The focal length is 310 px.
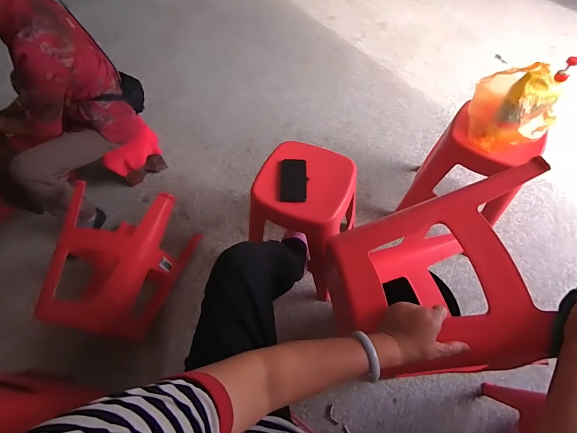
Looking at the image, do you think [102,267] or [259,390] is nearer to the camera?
[259,390]

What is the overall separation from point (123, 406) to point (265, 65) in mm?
2093

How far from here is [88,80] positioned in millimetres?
1110

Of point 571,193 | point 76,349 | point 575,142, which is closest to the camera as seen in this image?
point 76,349

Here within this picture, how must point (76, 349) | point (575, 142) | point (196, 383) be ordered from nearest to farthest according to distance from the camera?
point (196, 383) < point (76, 349) < point (575, 142)

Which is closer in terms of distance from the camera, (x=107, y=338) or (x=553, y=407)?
(x=553, y=407)

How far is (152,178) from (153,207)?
1.935 feet

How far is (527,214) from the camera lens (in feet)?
4.585

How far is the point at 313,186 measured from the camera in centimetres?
92.9

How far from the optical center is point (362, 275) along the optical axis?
59.2 centimetres

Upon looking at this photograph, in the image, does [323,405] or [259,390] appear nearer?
[259,390]

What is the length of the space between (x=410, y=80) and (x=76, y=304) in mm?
2096

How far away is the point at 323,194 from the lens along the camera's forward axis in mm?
911

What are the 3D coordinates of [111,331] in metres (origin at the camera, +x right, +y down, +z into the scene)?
(-0.656, 0.428, 1.141)

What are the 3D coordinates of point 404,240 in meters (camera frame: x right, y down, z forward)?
(0.322, 0.068, 0.855)

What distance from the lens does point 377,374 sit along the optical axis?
455mm

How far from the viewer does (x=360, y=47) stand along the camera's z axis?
2.031 metres

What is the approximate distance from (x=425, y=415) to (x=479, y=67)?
199.3cm

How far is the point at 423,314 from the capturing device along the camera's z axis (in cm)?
50.0

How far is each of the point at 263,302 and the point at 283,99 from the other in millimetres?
1489

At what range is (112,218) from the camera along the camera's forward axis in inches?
58.04

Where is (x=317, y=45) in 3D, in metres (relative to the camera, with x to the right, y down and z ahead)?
(0.196, -1.172, 2.109)

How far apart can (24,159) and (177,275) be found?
69.0 centimetres
